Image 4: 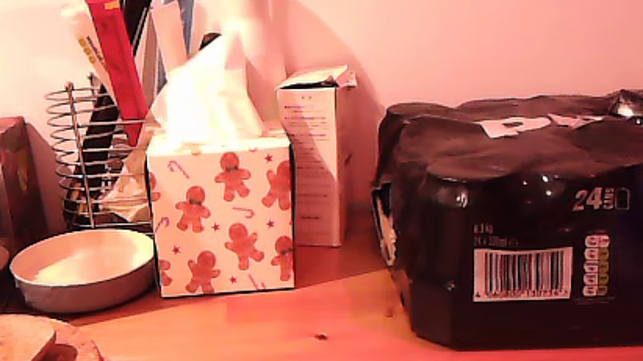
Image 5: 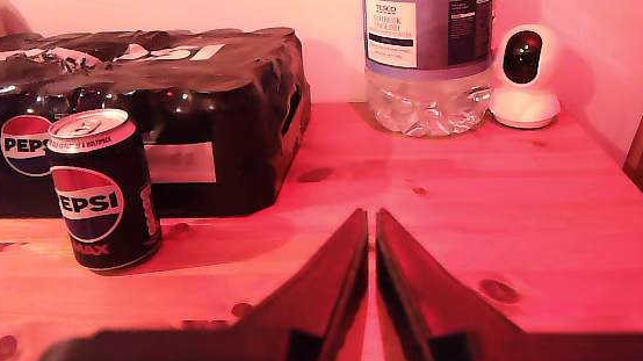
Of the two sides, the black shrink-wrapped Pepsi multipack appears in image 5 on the left.
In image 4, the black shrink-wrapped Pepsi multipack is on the right.
